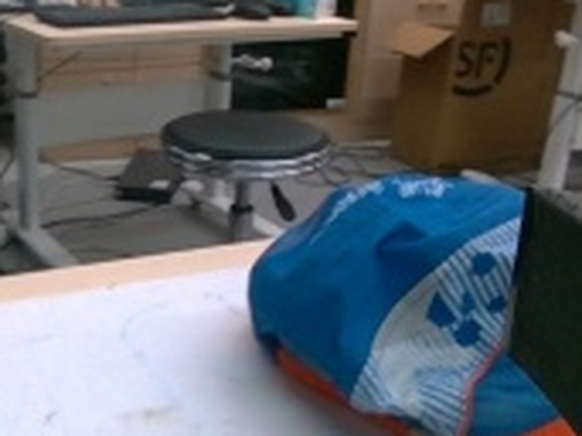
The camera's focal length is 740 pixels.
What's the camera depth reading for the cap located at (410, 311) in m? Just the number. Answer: 0.33
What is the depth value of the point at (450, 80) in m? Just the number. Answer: 2.68
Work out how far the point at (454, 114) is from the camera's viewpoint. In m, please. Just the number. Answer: 2.73
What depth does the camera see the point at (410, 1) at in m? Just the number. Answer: 2.99
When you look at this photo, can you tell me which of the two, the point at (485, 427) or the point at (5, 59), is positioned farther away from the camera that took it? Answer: point at (5, 59)
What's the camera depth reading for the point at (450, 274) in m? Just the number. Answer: 0.33
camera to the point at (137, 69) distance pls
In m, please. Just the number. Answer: 2.48
